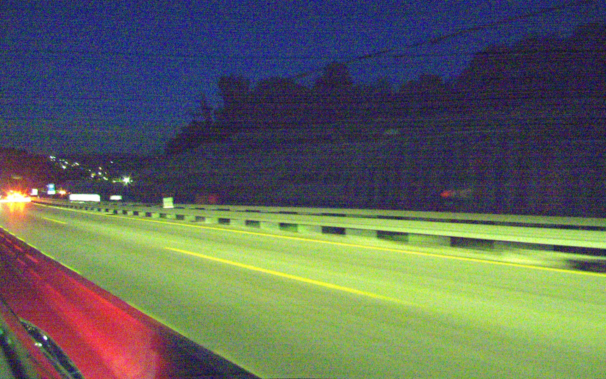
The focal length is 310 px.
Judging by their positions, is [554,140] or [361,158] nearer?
[554,140]

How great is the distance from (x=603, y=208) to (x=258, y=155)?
63.1 meters

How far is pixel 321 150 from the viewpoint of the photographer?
66115 millimetres

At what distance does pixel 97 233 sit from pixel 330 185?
52.6 meters

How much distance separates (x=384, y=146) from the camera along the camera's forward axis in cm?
5683

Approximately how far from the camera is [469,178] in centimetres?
4663

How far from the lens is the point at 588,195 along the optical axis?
127 ft

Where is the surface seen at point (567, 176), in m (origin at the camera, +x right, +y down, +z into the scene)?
(34.00, -1.49, 39.81)

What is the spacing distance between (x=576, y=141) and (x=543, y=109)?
19.9m

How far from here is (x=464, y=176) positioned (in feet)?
156

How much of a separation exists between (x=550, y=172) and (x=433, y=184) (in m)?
14.5

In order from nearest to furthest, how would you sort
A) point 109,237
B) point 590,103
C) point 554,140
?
1. point 109,237
2. point 554,140
3. point 590,103

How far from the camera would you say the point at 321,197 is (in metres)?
63.9

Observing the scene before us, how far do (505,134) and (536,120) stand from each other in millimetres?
16464

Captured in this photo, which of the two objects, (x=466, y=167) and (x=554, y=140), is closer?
(x=554, y=140)

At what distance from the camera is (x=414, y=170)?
173ft

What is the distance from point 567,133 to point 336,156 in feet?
116

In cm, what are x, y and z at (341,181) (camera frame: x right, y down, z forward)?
(846, -134, 6121)

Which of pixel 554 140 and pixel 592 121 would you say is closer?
pixel 554 140

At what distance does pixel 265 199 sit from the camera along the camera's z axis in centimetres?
7500

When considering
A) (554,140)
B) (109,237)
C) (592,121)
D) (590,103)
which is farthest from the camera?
(590,103)

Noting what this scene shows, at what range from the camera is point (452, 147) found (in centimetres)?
4877

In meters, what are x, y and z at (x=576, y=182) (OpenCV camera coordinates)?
(34.50, -0.70, 39.02)
